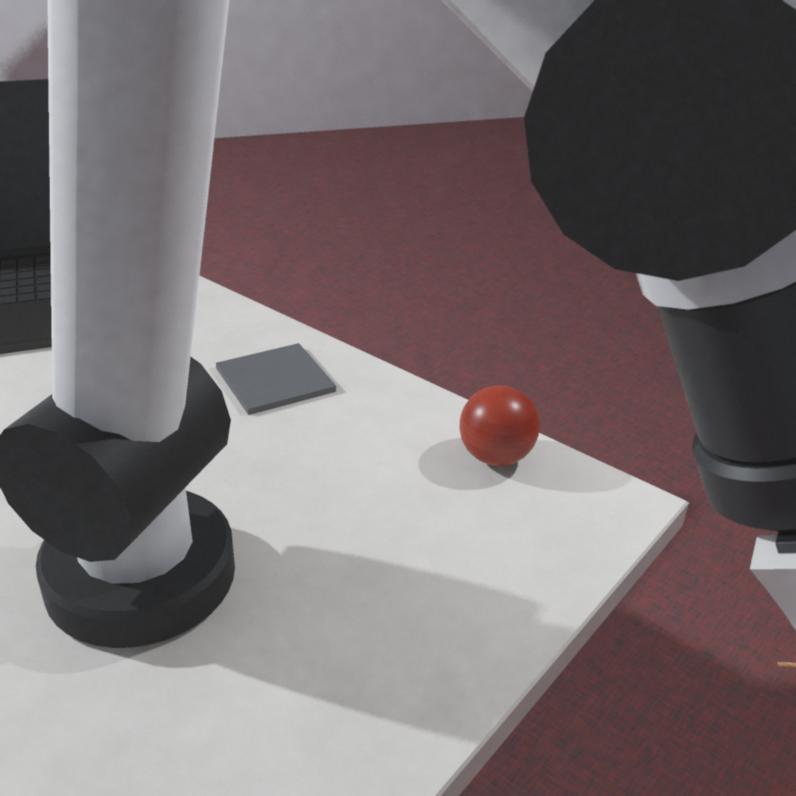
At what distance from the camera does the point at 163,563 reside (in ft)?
1.96

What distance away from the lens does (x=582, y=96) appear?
0.981 ft

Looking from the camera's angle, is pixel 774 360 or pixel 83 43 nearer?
pixel 774 360

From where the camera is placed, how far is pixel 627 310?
2797mm

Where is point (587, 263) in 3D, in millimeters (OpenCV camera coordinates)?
(657, -466, 3071)

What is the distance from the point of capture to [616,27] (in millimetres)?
284

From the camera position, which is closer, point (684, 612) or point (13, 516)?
point (13, 516)

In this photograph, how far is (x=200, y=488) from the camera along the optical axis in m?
0.73

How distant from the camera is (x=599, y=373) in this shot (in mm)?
2476

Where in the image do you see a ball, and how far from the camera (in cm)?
(499,425), 72.5 cm

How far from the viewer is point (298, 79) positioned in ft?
13.25

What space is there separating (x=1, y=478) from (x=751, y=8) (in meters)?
0.48

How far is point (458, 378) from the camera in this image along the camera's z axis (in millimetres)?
2430

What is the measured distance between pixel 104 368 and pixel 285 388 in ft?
1.19

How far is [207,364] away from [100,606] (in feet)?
1.17

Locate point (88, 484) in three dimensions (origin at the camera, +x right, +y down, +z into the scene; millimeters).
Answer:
(-181, 51, 517)

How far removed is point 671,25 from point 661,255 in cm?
7.7

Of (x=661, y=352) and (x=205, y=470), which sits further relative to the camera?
(x=661, y=352)
